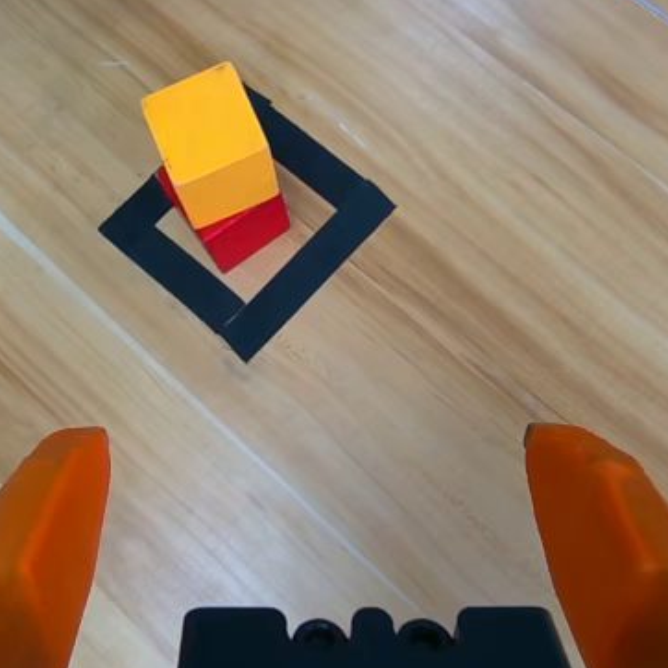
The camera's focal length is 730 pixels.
(1) For the yellow cube at pixel (209, 137) to end up horizontally centred in the image, which way sideways does it need to move?
Solution: right
(2) With the gripper fingers opening to 23 mm, is the yellow cube at pixel (209, 137) too wide to fit between them? Return a boolean.
Solution: true
(3) What should the robot do to move the yellow cube at pixel (209, 137) to where the red cube at pixel (238, 237) is? Give the distances along the camera's left/right, up/down and forward/back. [millimeters]
Solution: 8 to the right / 25 down / 51 forward
